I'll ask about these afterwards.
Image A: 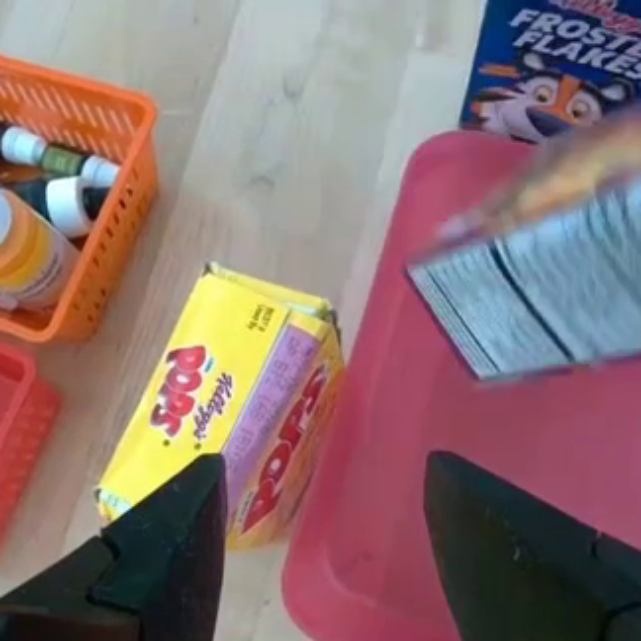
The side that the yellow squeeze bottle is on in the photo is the left.
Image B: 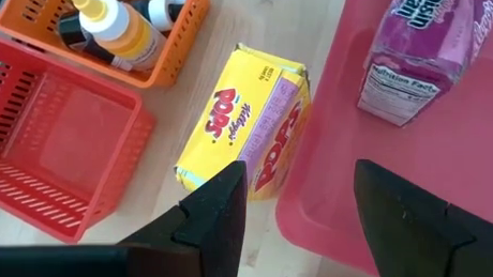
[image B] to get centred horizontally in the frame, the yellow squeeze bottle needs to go right.
